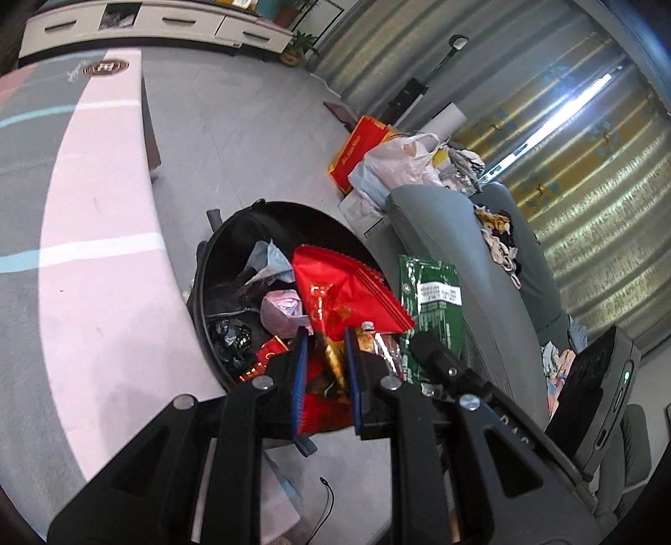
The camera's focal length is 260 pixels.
- Give me the range from the camera to the red bag @ [360, 150]. (Unit: centimetres)
- 104.1cm
- If I'm looking through this camera, how far away is pixel [289, 84]? (Unit: centimetres)
- 158.3cm
- distance camera the pink packet @ [280, 310]
(Unit: centimetres)
- 34.2cm
- farther from camera: pixel [329, 208] or the green bag @ [431, 301]?
- pixel [329, 208]
